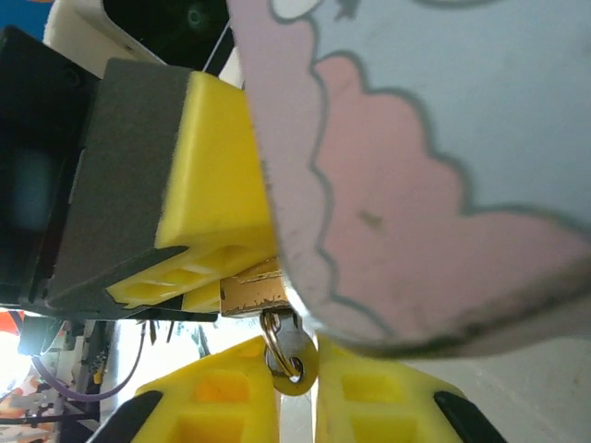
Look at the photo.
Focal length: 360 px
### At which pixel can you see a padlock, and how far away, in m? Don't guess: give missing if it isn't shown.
<249, 293>, 0.082 m

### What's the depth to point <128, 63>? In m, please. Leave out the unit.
0.080

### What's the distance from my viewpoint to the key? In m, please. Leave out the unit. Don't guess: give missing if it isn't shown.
0.081

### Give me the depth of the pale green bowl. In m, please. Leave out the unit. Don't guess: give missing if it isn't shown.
missing

